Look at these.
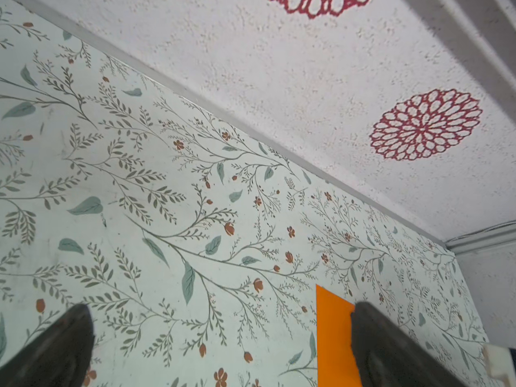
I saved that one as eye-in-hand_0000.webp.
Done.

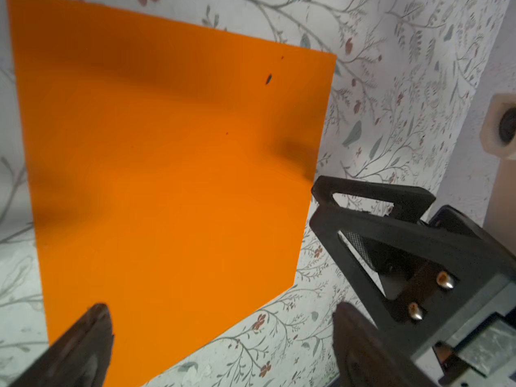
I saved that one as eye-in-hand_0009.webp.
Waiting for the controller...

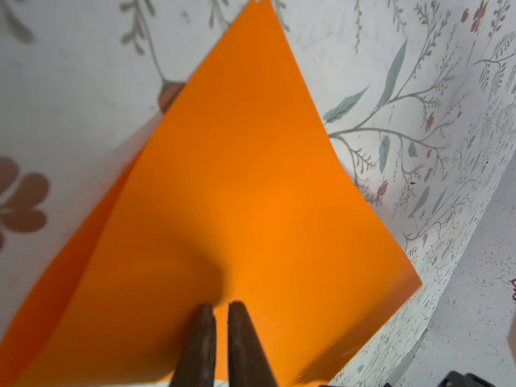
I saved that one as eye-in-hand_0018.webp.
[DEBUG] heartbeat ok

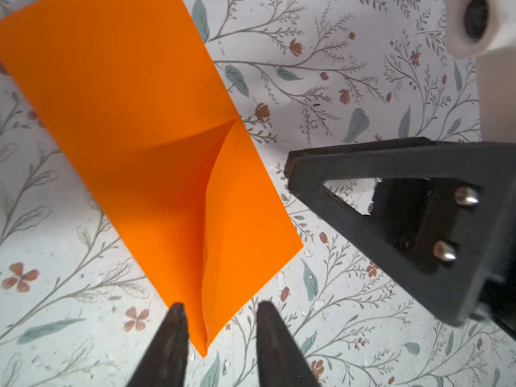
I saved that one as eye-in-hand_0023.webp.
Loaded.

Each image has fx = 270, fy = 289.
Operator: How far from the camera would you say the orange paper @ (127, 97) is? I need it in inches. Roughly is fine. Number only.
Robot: 6
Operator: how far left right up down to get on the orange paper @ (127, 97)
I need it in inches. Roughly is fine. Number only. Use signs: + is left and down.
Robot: [2, -2]
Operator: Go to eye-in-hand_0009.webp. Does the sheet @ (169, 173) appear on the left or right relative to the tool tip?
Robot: left
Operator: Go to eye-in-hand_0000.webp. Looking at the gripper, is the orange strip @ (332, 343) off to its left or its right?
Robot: right
